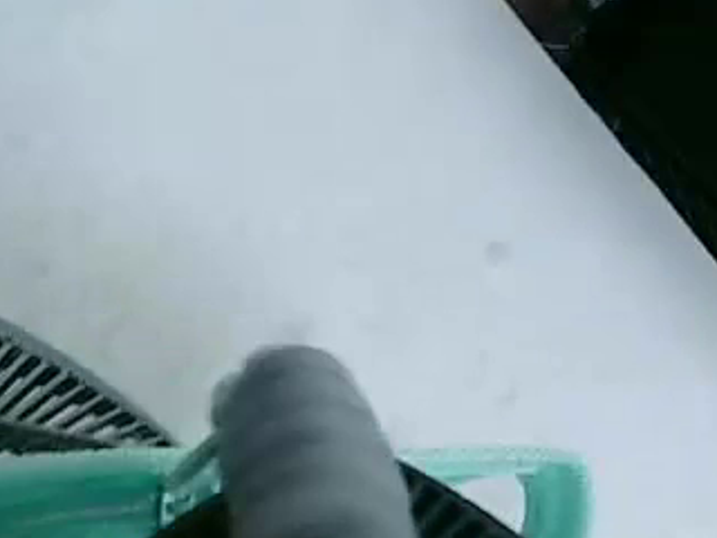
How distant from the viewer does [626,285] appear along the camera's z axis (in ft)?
1.750

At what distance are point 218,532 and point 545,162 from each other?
0.465m

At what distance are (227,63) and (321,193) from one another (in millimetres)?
81

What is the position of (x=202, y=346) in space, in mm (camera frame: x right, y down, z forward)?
(-66, 33, 427)

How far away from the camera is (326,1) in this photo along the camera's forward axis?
54.8cm

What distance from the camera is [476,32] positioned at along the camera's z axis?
580 mm

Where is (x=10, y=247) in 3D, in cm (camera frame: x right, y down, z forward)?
(-14.1, -0.8, 41.7)

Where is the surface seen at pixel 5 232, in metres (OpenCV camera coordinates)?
(-0.144, -0.015, 0.420)

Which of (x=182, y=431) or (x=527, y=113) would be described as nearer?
(x=182, y=431)

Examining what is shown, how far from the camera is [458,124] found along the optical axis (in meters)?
0.542

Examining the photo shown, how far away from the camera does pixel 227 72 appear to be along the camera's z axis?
1.645 ft

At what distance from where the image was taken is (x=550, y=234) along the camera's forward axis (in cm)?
52.9

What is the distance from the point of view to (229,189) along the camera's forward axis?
0.469 meters

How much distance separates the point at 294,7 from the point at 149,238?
6.61 inches

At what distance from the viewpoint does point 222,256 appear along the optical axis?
0.450 metres

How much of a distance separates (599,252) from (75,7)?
0.290 meters

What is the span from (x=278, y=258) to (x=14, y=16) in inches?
6.41

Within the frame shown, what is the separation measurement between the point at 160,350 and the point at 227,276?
48 millimetres

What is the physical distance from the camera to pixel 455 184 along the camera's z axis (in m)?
0.521
